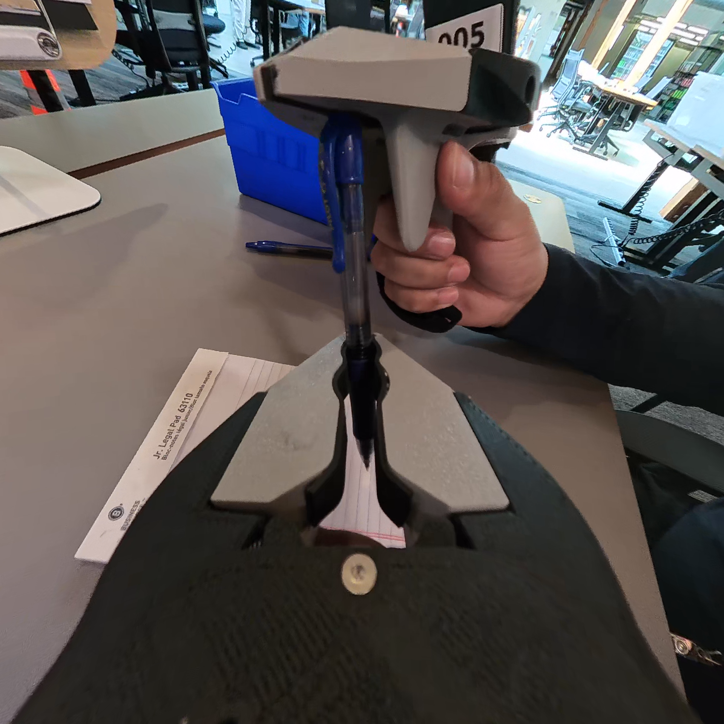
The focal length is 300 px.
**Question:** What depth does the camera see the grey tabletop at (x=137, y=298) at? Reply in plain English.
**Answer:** In this image, the depth of the grey tabletop at (x=137, y=298) is roughly 24.0cm.

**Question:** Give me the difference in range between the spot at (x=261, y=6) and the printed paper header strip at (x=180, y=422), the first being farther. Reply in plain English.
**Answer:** The depth of the spot at (x=261, y=6) minus the depth of the printed paper header strip at (x=180, y=422) comes out to 290.6cm.

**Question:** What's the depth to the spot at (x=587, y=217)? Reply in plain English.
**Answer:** The range from the camera to the spot at (x=587, y=217) is 292.8cm.

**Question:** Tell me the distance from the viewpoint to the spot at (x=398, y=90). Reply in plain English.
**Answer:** Relative to the camera, the spot at (x=398, y=90) sits at a depth of 8.1cm.

